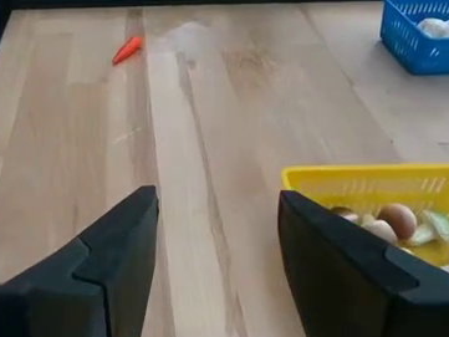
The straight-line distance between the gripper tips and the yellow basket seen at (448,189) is 0.281 m.
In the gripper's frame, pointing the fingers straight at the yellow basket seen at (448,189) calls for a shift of 0.194 m to the right and 0.092 m down.
